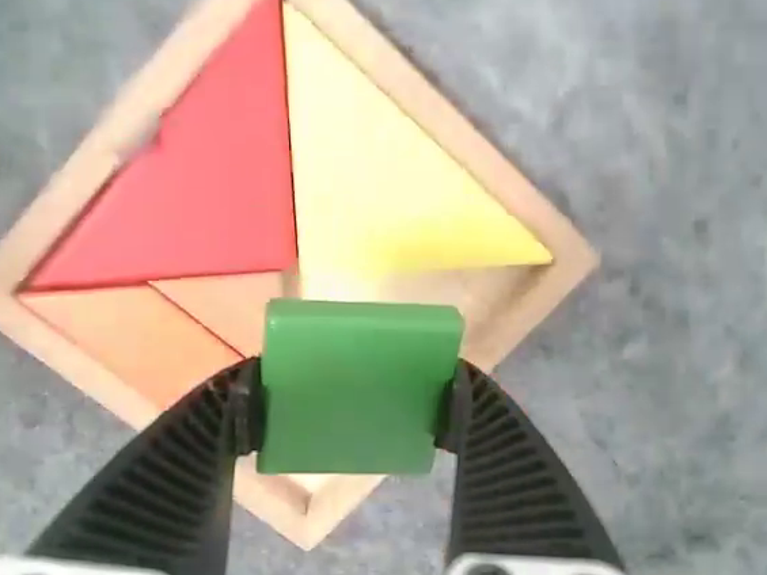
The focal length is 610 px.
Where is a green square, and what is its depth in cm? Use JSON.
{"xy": [357, 387], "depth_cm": 12.2}
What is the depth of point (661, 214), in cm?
17.4
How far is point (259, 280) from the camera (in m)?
0.17
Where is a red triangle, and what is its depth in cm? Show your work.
Position in the image: (197, 186)
Edge pixels: (152, 140), (294, 258)
Size in the image = √((294 - 152)² + (258 - 140)²) = 185 px
Physical size ≈ 4.6 cm
Distance from the camera = focal length × physical size / size in the image = 610 × 4.6 / 185 = 15.2 cm
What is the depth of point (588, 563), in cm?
7.7
